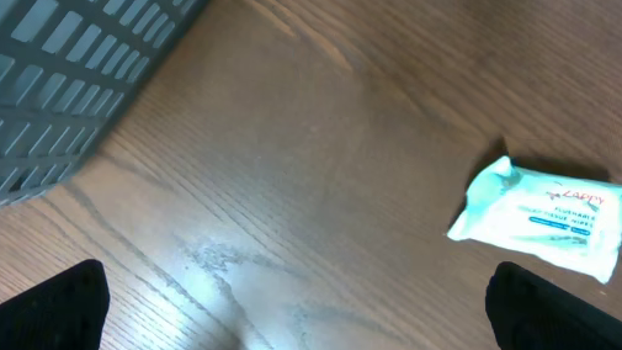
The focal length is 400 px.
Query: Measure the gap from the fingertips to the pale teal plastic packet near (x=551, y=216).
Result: Approximately 320 millimetres.
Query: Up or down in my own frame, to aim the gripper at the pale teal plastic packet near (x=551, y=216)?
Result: Down.
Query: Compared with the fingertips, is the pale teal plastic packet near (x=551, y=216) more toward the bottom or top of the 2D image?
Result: Top.
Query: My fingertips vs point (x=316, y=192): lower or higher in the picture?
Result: Lower.
